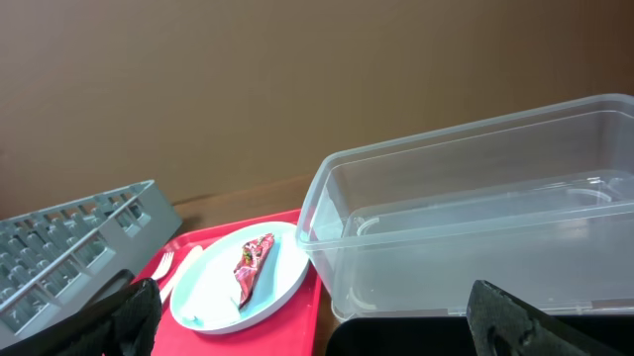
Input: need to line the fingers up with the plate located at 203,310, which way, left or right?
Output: left
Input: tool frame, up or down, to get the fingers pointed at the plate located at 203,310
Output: down
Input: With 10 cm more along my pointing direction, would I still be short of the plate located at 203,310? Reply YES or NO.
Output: YES
